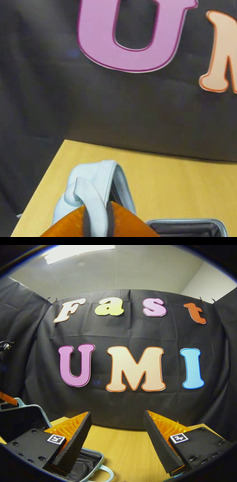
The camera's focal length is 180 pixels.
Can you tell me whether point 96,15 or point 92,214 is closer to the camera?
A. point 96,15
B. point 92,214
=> B
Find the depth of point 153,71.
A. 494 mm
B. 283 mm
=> A
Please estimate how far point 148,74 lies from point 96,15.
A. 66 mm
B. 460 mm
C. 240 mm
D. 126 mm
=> C
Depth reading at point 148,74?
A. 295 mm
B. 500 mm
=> B
